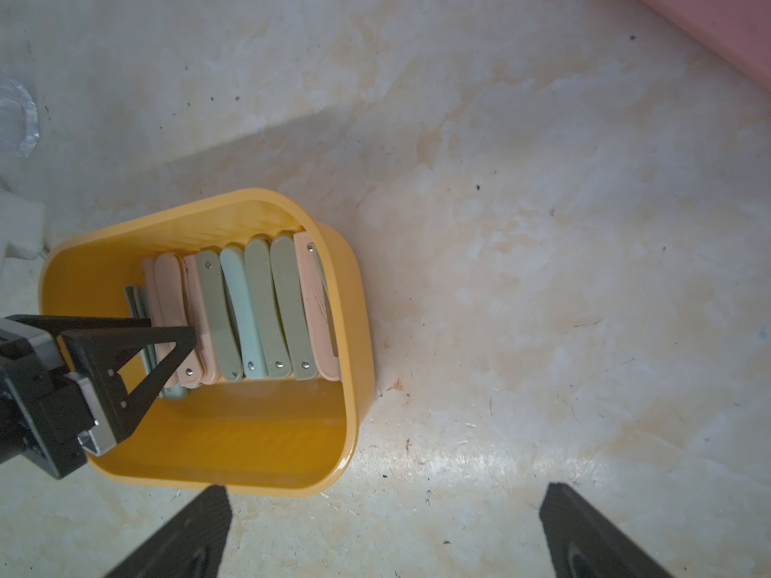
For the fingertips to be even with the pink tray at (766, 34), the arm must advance 110 millimeters.
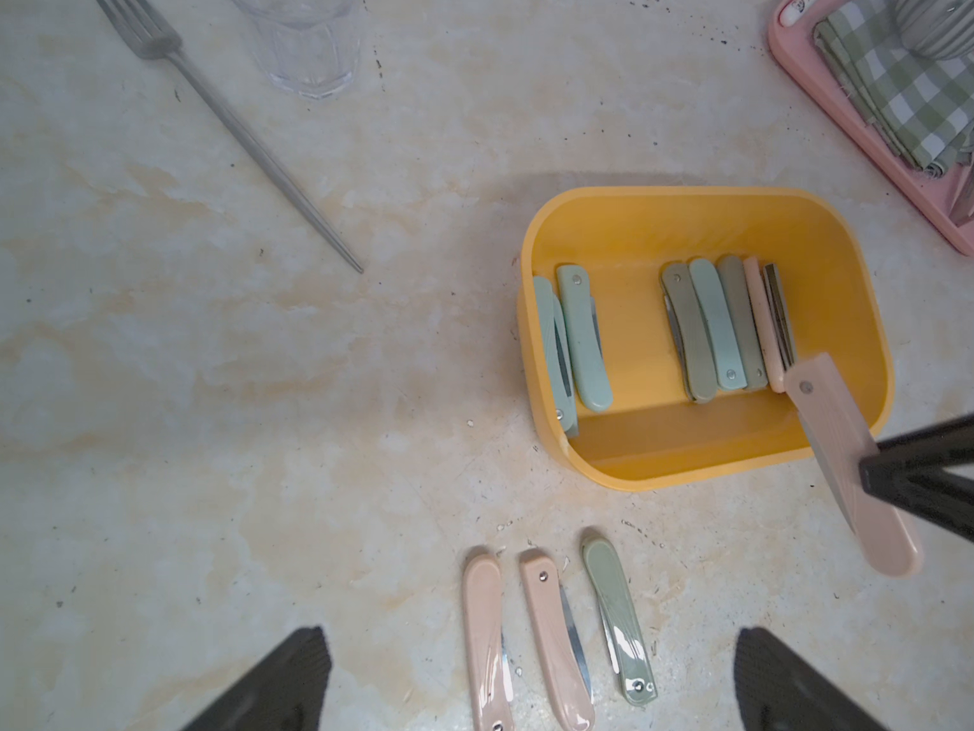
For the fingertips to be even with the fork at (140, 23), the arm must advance 264 millimeters.
